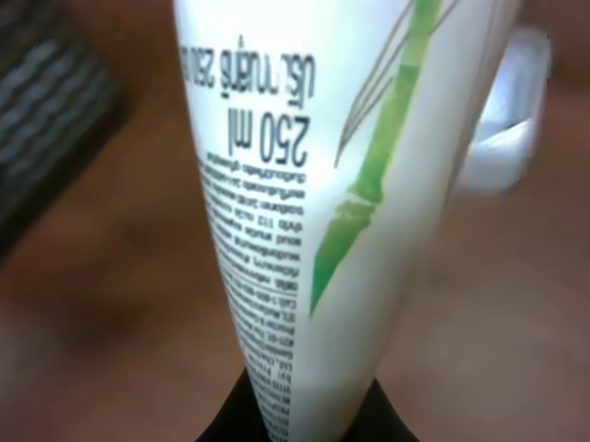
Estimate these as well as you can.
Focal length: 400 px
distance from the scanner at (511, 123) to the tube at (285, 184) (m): 0.346
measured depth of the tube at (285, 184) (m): 0.059
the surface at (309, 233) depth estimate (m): 0.061
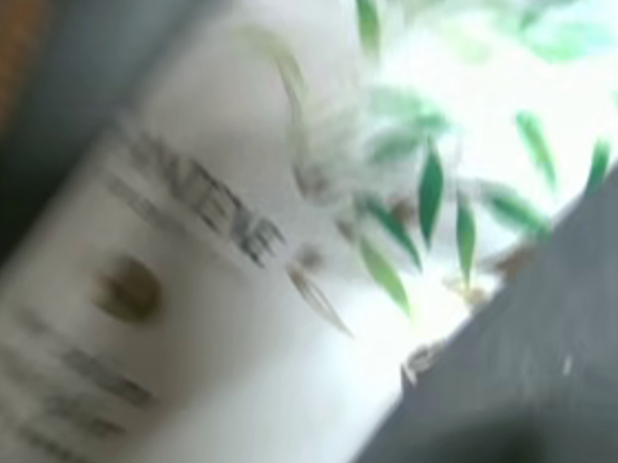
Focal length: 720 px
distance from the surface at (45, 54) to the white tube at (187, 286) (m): 0.052
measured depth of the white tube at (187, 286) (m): 0.108
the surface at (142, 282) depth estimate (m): 0.108
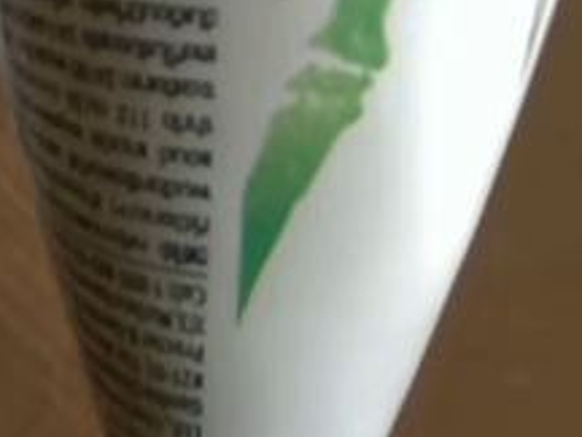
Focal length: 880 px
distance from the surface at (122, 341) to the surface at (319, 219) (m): 0.017
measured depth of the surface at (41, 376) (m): 0.273
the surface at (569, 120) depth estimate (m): 0.262
